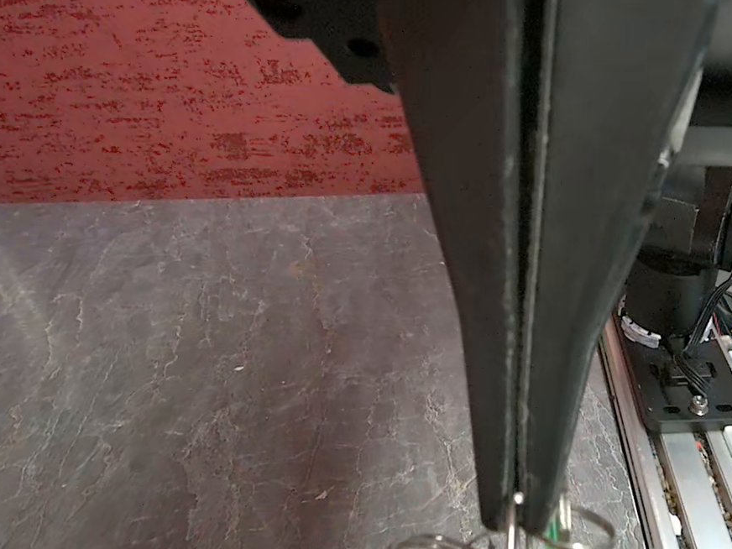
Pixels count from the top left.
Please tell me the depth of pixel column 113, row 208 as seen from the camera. 71.1 centimeters
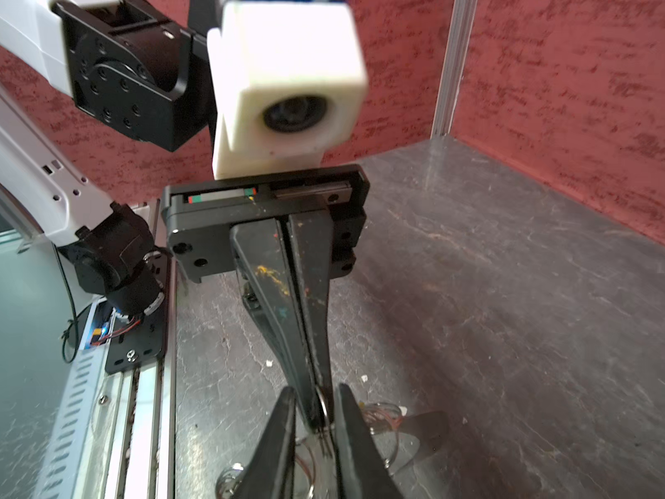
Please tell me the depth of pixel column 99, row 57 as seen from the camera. 15.8 centimeters
